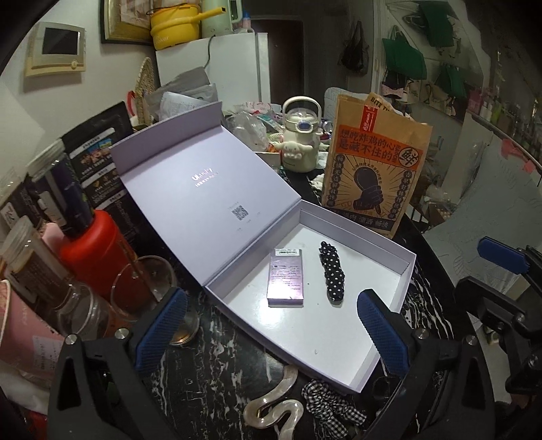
From the lens, the black polka-dot hair clip at 331,273 is about 290 mm away.
From the lens, the cream cartoon kettle at 301,135 is about 447 mm away.
From the lens, the spot at 390,356 is about 65 mm away.
From the lens, the red-lidded jar at 98,242 is about 189 mm away.
From the lens, the spot at 304,117 is about 434 mm away.
From the lens, the small purple carton at 285,278 is about 296 mm away.
The photo places the brown paper bag at 374,169 at a depth of 282 mm.
